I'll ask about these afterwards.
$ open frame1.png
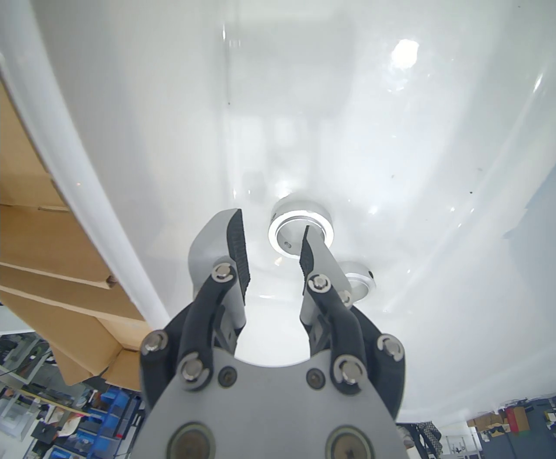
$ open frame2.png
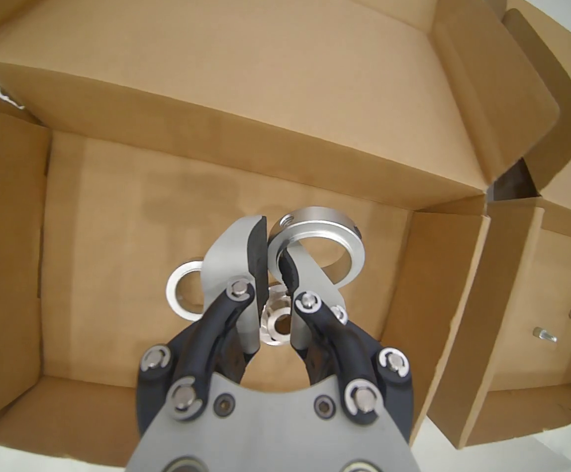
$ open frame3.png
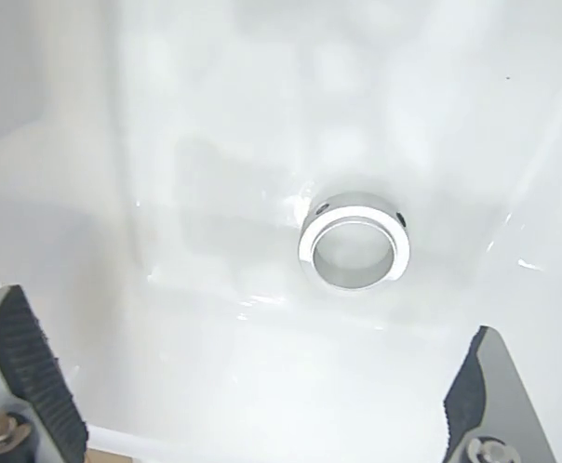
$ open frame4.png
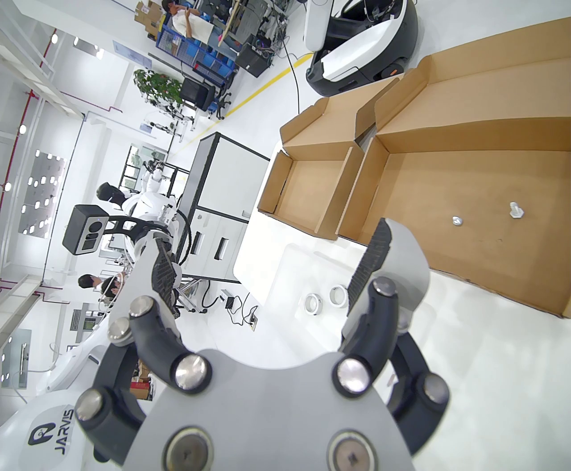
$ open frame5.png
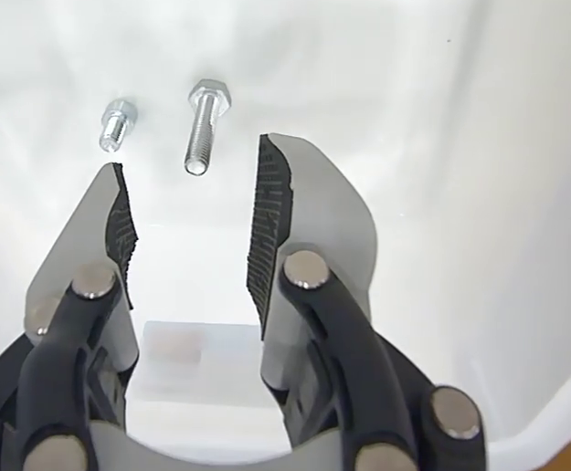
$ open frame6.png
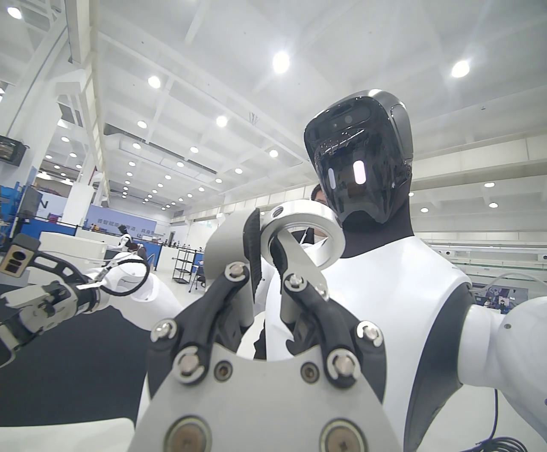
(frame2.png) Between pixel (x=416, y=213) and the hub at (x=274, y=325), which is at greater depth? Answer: Pixel (x=416, y=213).
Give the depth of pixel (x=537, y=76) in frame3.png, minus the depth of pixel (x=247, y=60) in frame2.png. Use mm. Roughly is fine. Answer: 34 millimeters.
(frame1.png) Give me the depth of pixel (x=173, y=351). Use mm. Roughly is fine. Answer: 69 millimeters.
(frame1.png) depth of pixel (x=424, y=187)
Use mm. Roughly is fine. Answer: 136 millimeters.
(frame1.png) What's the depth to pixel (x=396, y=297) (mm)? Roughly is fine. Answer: 209 millimeters.
